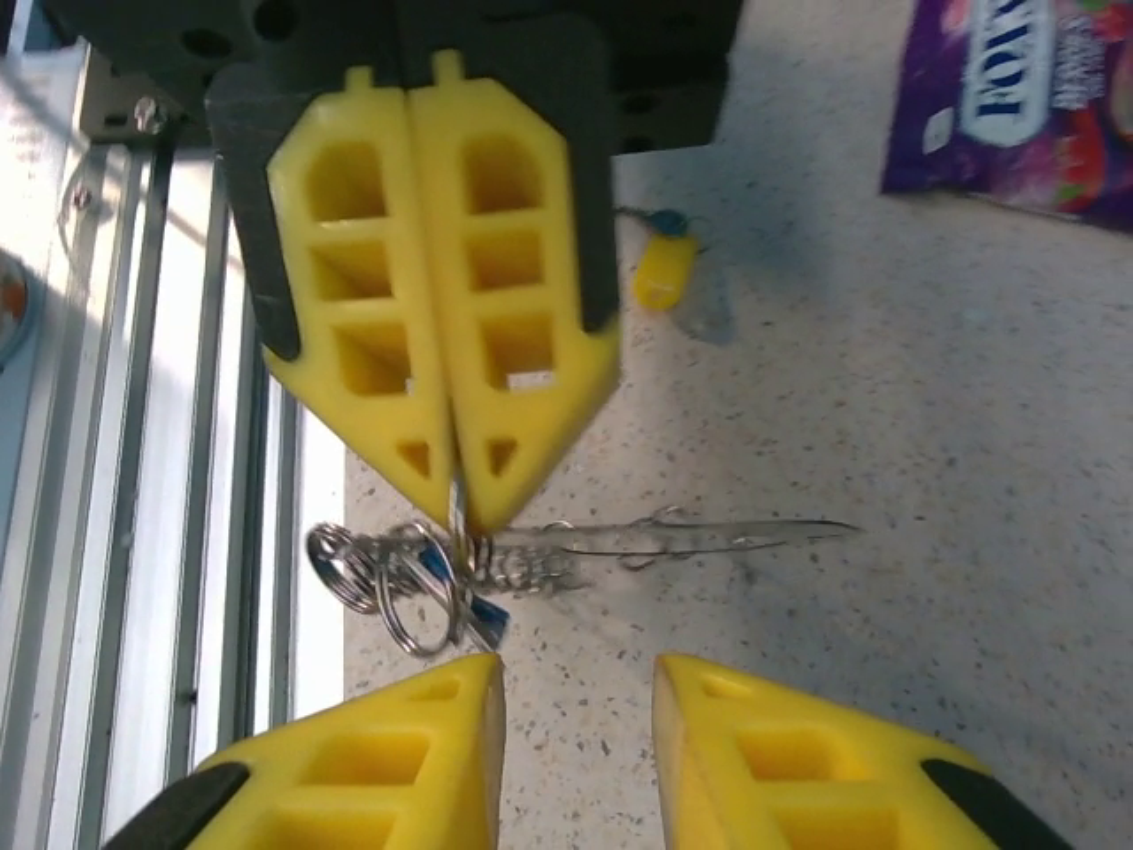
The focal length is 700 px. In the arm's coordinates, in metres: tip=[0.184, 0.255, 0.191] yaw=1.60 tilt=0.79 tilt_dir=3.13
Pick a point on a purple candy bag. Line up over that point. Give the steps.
Purple candy bag: pixel (1013, 115)
Spot straight below the gripper: (559, 676)
Offset right in the image: about 0.205 m
Offset up in the image: about 0.239 m
Image right, in the arm's axes = (cos(yaw), sin(yaw)) = (cos(1.60), sin(1.60)) = (-0.029, 1.000)
Image up, in the arm's axes = (-sin(yaw), cos(yaw)) = (-1.000, -0.029)
Move = offset right * image right + offset up * image up = 0.205 * (-0.029, 1.000) + 0.239 * (-1.000, -0.029) = (-0.245, 0.198) m
Goal = tip + move = (0.184, 0.255) + (-0.245, 0.198) = (-0.061, 0.453) m
Length of the move = sqrt((-0.245)^2 + 0.198^2) = 0.315 m
Already lined up (within 0.02 m)? 0.315 >= 0.02, so no
